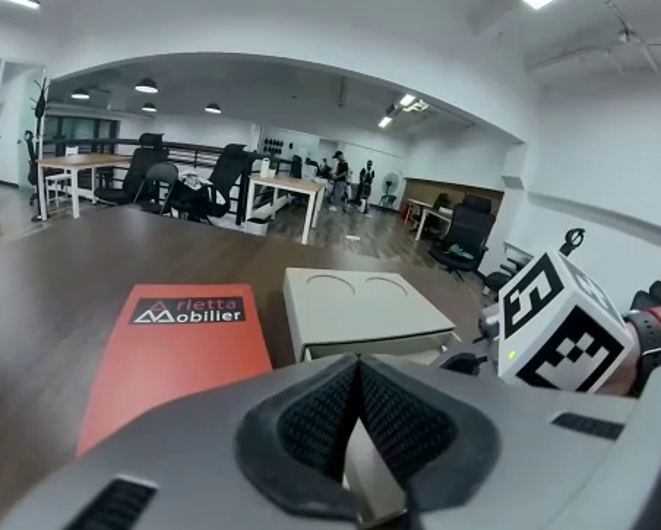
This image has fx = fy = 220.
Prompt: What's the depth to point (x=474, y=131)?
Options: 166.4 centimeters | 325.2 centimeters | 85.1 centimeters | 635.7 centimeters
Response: 325.2 centimeters

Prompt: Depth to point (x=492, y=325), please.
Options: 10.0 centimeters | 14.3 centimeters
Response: 14.3 centimeters

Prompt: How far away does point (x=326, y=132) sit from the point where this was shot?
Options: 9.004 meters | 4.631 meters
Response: 4.631 meters

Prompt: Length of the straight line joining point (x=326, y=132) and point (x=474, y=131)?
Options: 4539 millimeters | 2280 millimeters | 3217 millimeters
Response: 3217 millimeters

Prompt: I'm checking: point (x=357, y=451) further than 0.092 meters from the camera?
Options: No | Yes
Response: Yes

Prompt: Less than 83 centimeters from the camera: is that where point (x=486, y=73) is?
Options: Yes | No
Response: No

